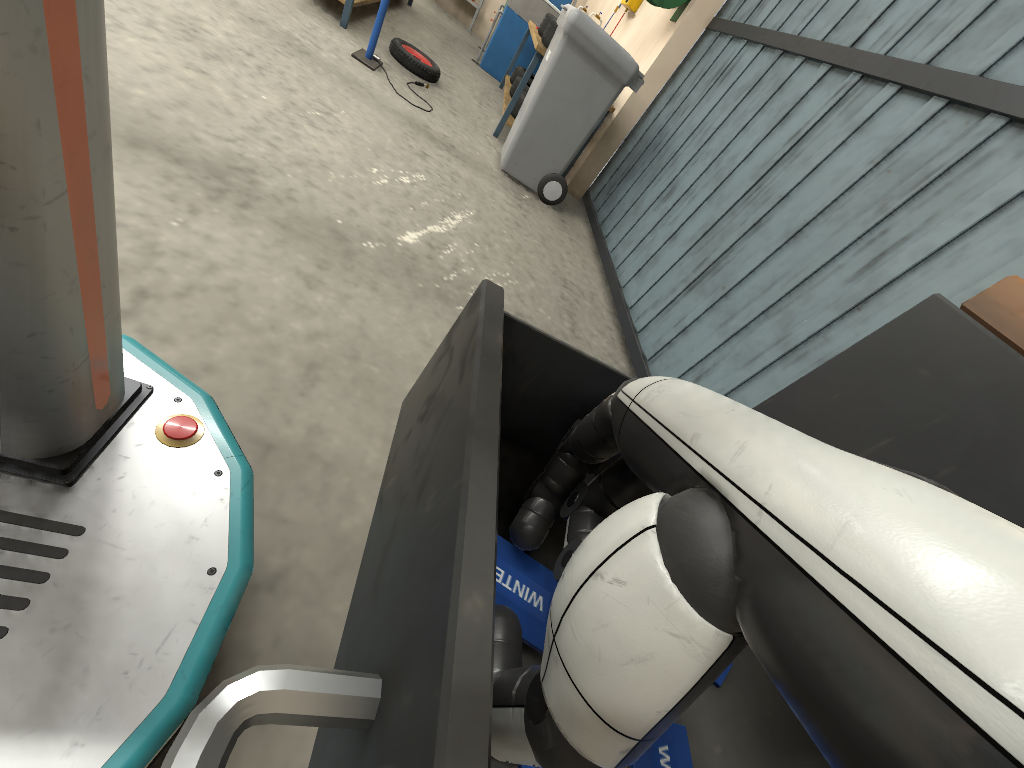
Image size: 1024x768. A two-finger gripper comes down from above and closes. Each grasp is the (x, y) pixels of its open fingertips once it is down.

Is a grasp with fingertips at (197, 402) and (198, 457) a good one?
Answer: No

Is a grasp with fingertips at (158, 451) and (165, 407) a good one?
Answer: No

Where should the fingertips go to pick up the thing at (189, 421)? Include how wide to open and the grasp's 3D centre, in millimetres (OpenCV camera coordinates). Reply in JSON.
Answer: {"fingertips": [[179, 458], [183, 401]], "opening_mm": 82, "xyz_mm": [-406, 56, 504]}

